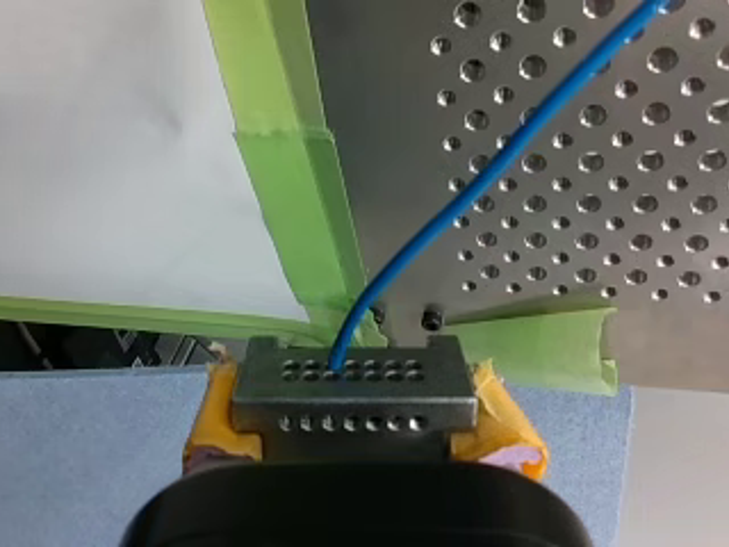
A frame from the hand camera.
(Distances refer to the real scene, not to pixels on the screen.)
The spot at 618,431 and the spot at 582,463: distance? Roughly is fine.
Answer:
0.03 meters
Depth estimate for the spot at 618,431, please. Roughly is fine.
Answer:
0.40 meters
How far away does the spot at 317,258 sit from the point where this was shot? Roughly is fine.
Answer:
0.34 meters
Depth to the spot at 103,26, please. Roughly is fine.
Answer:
0.27 meters
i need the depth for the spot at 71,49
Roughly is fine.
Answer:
0.28 meters
